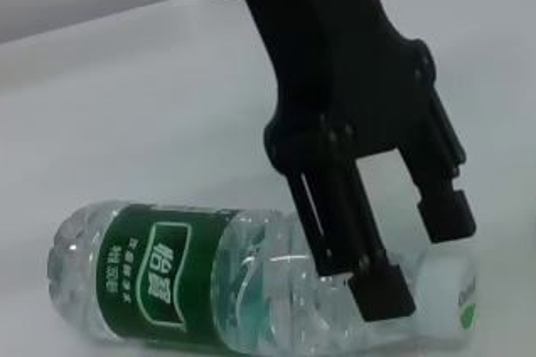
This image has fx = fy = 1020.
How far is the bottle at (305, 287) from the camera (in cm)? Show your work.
True span ≈ 18.2 cm
Endpoints: (48, 265), (476, 302)
Span in the image = sqrt((476 - 48)^2 + (302 - 265)^2) = 430 px
Depth = focal length * true span / span in the image = 1020 * 18.2 / 430 = 43.2 cm
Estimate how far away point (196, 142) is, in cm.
60.2
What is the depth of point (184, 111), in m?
0.639
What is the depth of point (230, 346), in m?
0.412
